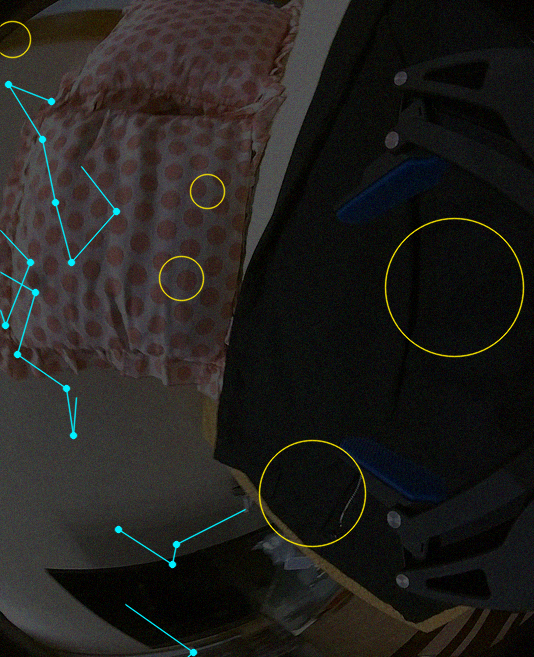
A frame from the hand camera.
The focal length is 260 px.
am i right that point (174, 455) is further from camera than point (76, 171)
Yes
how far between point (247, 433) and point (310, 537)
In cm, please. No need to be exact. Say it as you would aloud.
Seventeen centimetres
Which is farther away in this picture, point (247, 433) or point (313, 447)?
Point (247, 433)
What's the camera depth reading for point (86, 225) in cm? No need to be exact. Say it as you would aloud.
Twenty-seven centimetres
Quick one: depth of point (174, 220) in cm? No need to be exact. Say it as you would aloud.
Thirty-one centimetres
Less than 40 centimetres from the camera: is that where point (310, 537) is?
Yes
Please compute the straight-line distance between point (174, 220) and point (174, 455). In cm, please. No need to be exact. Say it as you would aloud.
Fifty-one centimetres
